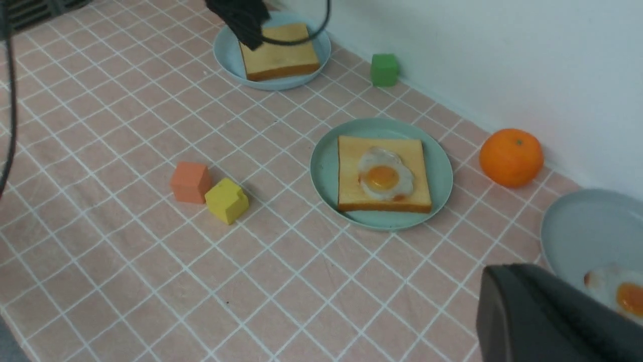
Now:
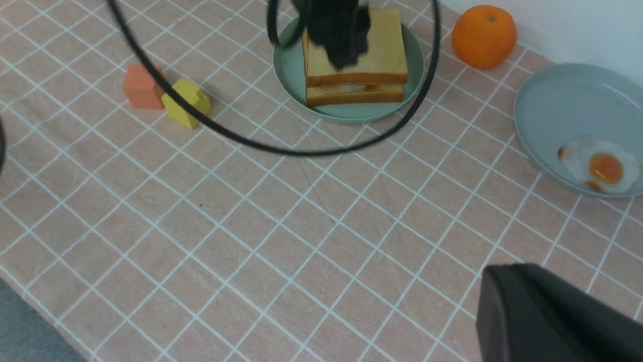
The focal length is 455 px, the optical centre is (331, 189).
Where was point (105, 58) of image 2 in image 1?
[156, 151]
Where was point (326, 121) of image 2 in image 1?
[355, 227]
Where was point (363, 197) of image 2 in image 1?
[387, 308]
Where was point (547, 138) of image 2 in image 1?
[574, 262]
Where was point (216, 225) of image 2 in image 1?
[239, 325]
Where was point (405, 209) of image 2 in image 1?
[428, 325]
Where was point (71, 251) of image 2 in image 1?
[98, 338]
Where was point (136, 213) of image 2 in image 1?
[165, 305]
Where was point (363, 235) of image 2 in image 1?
[384, 348]
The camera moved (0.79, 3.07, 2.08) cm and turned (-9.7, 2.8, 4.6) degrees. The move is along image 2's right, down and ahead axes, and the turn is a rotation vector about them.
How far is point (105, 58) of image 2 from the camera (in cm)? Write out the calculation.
Match in image 1: (156, 151)
Lens distortion: small
With the camera's turn undone = (156, 151) rotated by (9.7, -2.8, -4.6) degrees = (119, 86)
Disparity in y = 86 - 58 = 28 px
Pixels from centre = 86 - 189 = -103 px
Depth = (focal length × move down - pixels from centre × move ahead) / disparity = (455 × 3.07 - (-103) × 2.08) / 28 = (1396.85 - (-214.24)) / 28 = 1611.09 / 28 = 57.5 cm
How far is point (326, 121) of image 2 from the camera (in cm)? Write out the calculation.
Match in image 1: (355, 227)
Lens distortion: small
With the camera's turn undone = (355, 227) rotated by (9.7, -2.8, -4.6) degrees = (333, 149)
Disparity in y = 149 - 121 = 28 px
Pixels from centre = 149 - 189 = -40 px
Depth = (focal length × move down - pixels from centre × move ahead) / disparity = (455 × 3.07 - (-40) × 2.08) / 28 = (1396.85 - (-83.2)) / 28 = 1480.05 / 28 = 52.9 cm
